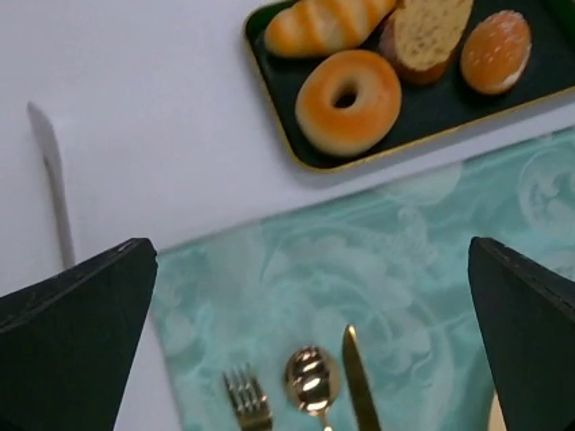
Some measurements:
Prompt: depth from camera for the cutlery at [364, 428]
A. 0.379 m
B. 0.780 m
C. 1.604 m
D. 3.299 m
Response: A. 0.379 m

Prompt: distance from camera to point [276, 331]?
A. 0.189 m
B. 0.404 m
C. 0.041 m
D. 0.088 m
Response: B. 0.404 m

Prompt: How far does point [443, 253] lie from the point of view of this shot?
A. 0.418 m
B. 0.094 m
C. 0.198 m
Response: A. 0.418 m

Prompt: How far off is point [240, 116] from whoever took this picture?
A. 0.076 m
B. 0.472 m
C. 0.140 m
D. 0.257 m
Response: B. 0.472 m

Prompt: Point [214, 357] — depth?
A. 0.046 m
B. 0.400 m
C. 0.095 m
D. 0.195 m
Response: B. 0.400 m

